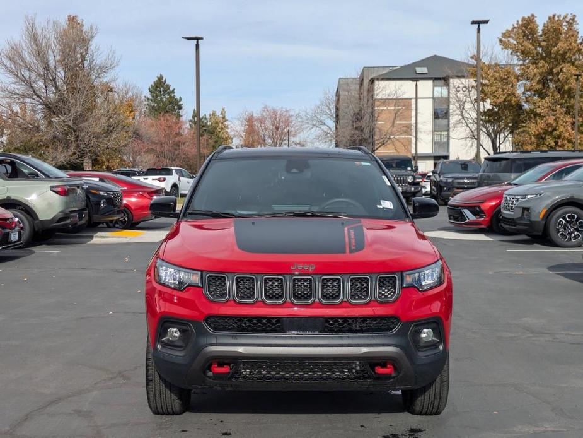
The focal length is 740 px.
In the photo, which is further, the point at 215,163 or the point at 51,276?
the point at 51,276

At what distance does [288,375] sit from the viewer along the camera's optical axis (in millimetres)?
3922

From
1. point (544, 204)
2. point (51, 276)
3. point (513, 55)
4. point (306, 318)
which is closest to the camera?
point (306, 318)

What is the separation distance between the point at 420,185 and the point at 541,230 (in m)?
16.1

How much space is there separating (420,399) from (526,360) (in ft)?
6.14

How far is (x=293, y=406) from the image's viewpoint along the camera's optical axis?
187 inches

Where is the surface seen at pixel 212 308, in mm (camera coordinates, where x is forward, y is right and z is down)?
(3889, -415, 473)

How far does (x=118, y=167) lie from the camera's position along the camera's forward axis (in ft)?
160

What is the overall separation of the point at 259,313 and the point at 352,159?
7.59 ft

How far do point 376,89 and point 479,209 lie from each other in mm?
51282

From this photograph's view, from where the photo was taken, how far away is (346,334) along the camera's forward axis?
12.7 ft

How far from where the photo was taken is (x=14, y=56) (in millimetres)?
38062

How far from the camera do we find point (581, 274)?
416 inches

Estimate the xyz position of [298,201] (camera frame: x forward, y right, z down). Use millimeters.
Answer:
(5320, 50, -129)

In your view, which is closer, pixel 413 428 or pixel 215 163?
pixel 413 428

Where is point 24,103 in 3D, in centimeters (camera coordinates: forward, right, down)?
(3869, -1400, -603)

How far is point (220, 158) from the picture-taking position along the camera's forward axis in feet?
19.2

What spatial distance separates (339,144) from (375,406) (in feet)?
195

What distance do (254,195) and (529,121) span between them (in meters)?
45.1

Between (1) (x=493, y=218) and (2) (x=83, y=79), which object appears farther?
(2) (x=83, y=79)

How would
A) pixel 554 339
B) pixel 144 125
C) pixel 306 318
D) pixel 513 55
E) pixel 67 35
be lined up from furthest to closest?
pixel 144 125 > pixel 513 55 > pixel 67 35 > pixel 554 339 > pixel 306 318

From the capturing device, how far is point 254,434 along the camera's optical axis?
4219 mm

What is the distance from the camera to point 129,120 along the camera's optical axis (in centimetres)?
4706
